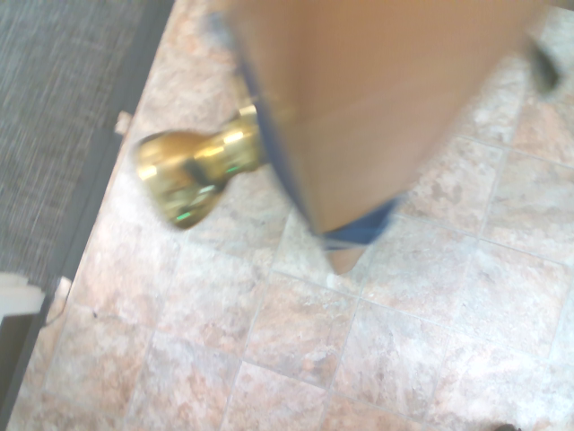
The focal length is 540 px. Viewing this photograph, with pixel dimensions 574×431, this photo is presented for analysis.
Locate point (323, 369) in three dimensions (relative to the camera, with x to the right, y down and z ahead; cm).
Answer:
(7.7, 32.1, 114.4)

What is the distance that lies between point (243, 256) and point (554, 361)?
0.680 metres

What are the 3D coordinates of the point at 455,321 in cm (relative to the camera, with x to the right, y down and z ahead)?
(35.2, 22.0, 114.2)

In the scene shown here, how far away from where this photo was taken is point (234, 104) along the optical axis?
1.240 meters

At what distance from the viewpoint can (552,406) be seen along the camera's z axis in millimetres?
1115

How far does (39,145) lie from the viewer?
1271 millimetres

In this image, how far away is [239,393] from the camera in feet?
3.772

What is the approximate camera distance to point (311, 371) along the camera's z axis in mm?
1146

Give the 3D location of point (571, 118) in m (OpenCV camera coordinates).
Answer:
(0.615, -0.211, 1.183)

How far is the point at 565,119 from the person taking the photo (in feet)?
3.884

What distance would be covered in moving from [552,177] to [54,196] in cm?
110.0

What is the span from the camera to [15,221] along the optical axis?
124.8 cm

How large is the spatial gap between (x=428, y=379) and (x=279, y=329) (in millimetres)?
323

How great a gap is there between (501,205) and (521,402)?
407 mm

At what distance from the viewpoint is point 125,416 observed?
116.4cm

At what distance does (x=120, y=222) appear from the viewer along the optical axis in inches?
48.10

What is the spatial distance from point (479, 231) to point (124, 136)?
82.0cm

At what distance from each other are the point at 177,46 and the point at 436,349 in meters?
0.887
